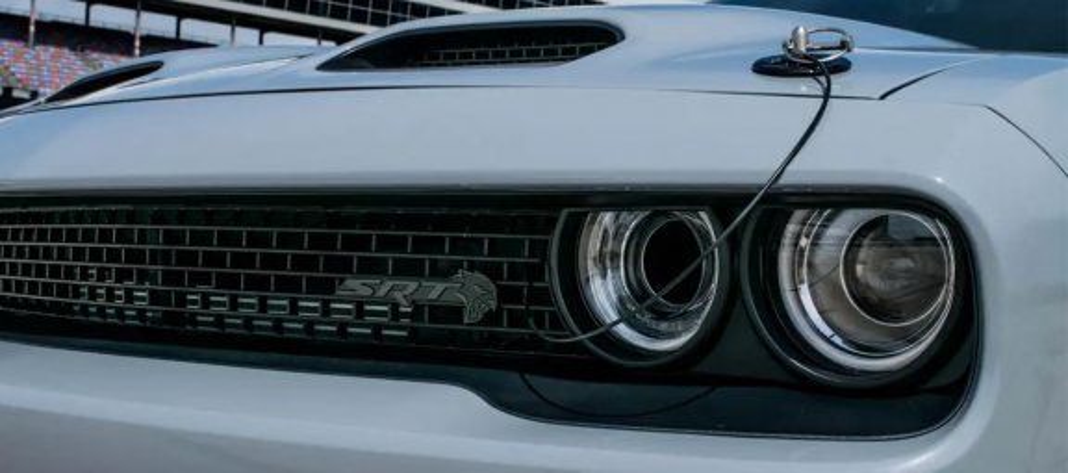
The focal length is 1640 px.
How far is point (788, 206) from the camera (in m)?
1.23
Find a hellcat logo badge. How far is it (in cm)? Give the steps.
Position in the image: (429, 292)
Edges: (338, 286), (495, 295)
Size in the image = √((495 − 338)² + (295 − 286)²) = 157 px
True size ≈ 13.6 cm
Depth = focal length × true size / size in the image = 1640 × 13.6 / 157 = 142.1 cm
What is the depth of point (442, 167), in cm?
131.7
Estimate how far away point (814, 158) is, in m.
1.20
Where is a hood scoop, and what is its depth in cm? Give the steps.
Position in the image: (479, 49)
Edges: (319, 67), (620, 38)
Size in the image = √((620 − 319)² + (67 − 38)²) = 302 px
True size ≈ 32.4 cm
Depth = focal length × true size / size in the image = 1640 × 32.4 / 302 = 175.9 cm
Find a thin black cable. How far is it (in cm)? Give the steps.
Position in the image: (724, 236)
Edges: (546, 340), (831, 88)
Size in the image = √((831 − 546)² + (340 − 88)²) = 380 px
True size ≈ 28.3 cm
Depth = focal length × true size / size in the image = 1640 × 28.3 / 380 = 122.1 cm
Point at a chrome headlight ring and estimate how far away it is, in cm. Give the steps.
Position in the image: (853, 290)
Edges: (742, 275), (963, 303)
Size in the image = √((963 − 742)² + (303 − 275)²) = 223 px
True size ≈ 16.9 cm
Depth = focal length × true size / size in the image = 1640 × 16.9 / 223 = 124.3 cm
